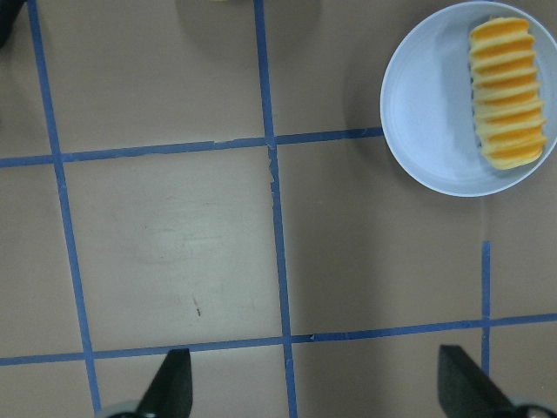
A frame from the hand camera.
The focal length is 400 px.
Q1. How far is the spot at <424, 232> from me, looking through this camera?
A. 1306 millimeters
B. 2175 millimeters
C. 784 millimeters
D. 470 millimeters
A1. D.

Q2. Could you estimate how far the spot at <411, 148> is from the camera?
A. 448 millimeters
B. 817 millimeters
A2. A.

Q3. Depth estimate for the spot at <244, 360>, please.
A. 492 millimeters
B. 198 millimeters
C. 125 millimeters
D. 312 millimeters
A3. A.

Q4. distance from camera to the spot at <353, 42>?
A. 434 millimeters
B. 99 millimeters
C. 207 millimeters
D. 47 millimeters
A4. A.

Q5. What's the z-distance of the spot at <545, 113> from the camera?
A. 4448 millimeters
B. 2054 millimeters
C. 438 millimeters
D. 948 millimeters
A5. C.

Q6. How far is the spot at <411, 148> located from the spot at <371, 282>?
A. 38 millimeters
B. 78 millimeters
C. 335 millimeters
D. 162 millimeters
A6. D.

